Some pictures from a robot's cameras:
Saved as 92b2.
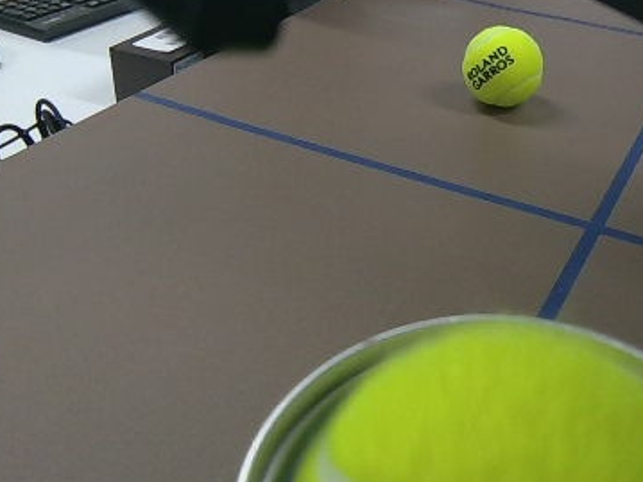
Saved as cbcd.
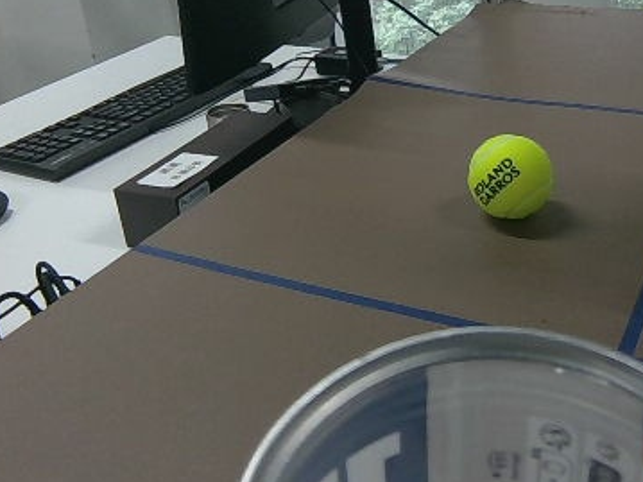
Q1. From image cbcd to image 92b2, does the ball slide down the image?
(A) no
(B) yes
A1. A

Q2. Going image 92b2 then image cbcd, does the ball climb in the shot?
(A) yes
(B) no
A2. B

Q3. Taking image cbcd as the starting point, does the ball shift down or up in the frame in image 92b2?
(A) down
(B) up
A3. B

